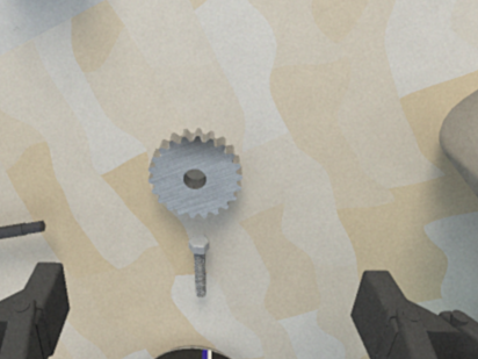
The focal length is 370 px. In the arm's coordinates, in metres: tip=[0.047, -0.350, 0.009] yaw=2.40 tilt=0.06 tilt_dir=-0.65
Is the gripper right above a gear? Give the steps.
Gear: pixel (198, 157)
Where the gripper would land: (213, 208)
Offset right in the image ≈ -0.008 m
Offset up in the image ≈ 0.032 m
Image right, in the arm's axes = (cos(yaw), sin(yaw)) = (cos(2.40), sin(2.40)) = (-0.737, 0.675)
Image up, in the arm's axes = (-sin(yaw), cos(yaw)) = (-0.675, -0.737)
Move = offset right × image right + offset up × image up = -0.008 × (-0.737, 0.675) + 0.032 × (-0.675, -0.737) = (-0.016, -0.029) m
Target = tip + move = (0.047, -0.350) + (-0.016, -0.029) = (0.031, -0.379) m
Length of the move = √((-0.016)² + (-0.029)²) = 0.033 m
Lined up (within 0.02 m)? 0.033 ≥ 0.02, so no
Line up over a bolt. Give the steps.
Bolt: pixel (200, 261)
Where the gripper would land: (213, 208)
Offset right in the image ≈ -0.005 m
Offset up in the image ≈ -0.029 m
Image right, in the arm's axes = (cos(yaw), sin(yaw)) = (cos(2.40), sin(2.40)) = (-0.737, 0.675)
Image up, in the arm's axes = (-sin(yaw), cos(yaw)) = (-0.675, -0.737)
Move = offset right × image right + offset up × image up = -0.005 × (-0.737, 0.675) + (-0.029) × (-0.675, -0.737) = (0.023, 0.018) m
Target = tip + move = (0.047, -0.350) + (0.023, 0.018) = (0.070, -0.332) m
Length of the move = √(0.023² + 0.018²) = 0.029 m
Lined up before the move (within 0.02 m)? 0.029 ≥ 0.02, so no
